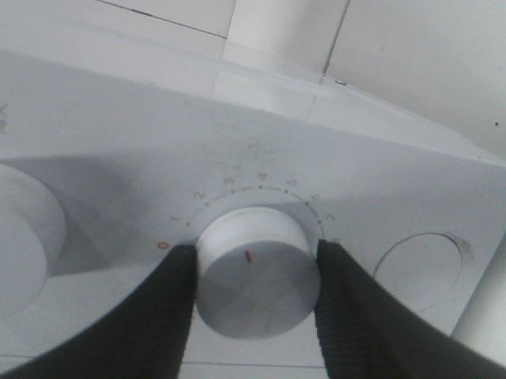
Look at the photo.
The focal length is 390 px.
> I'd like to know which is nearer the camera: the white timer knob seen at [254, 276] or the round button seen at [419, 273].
the white timer knob
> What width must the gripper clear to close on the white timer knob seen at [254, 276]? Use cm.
approximately 3.3 cm
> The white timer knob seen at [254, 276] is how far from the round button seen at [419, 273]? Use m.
approximately 0.070 m
